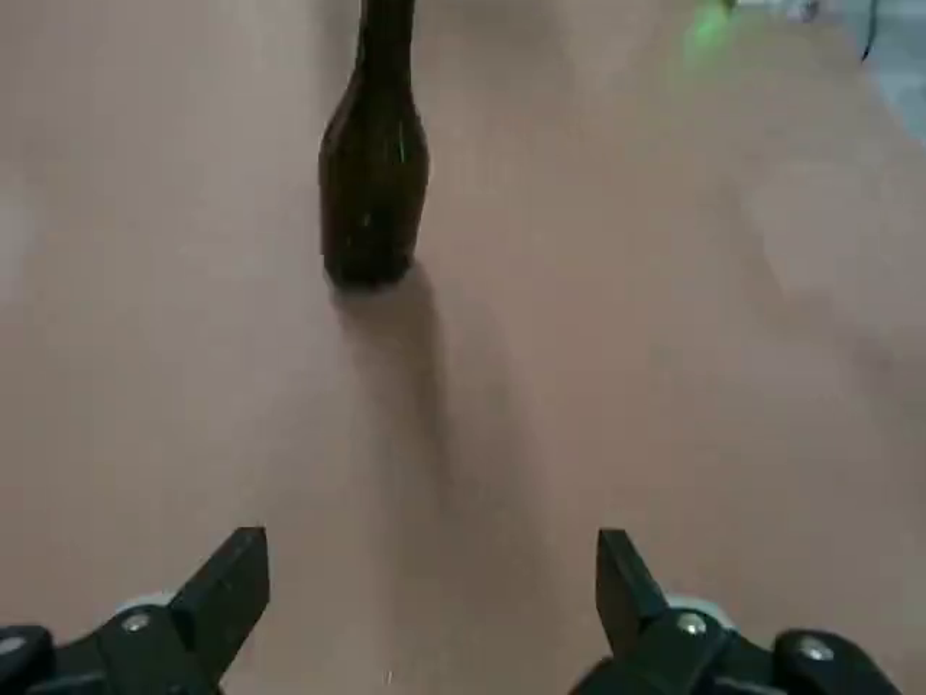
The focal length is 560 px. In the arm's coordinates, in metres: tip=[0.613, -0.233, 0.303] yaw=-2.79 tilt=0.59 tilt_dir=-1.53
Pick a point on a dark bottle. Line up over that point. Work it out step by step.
Dark bottle: pixel (374, 162)
Where the gripper would land: (382, 584)
Gap right in the image ≈ -0.030 m
Gap up in the image ≈ 0.270 m
Image right, in the arm's axes = (cos(yaw), sin(yaw)) = (cos(-2.79), sin(-2.79)) = (-0.939, -0.344)
Image up, in the arm's axes = (-sin(yaw), cos(yaw)) = (0.344, -0.939)
Move = gap right × image right + gap up × image up = -0.030 × (-0.939, -0.344) + 0.270 × (0.344, -0.939) = (0.121, -0.243) m
New position = tip + move = (0.613, -0.233) + (0.121, -0.243) = (0.734, -0.476) m
Length of the move = √(0.121² + (-0.243)²) = 0.271 m
Lined up before moving (within 0.02 m)? 0.271 ≥ 0.02, so no
